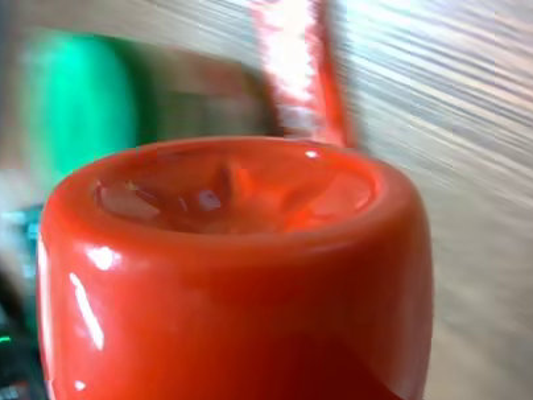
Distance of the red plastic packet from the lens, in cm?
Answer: 18.2cm.
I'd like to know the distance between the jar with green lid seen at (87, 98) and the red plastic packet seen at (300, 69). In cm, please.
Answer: 8.8cm.
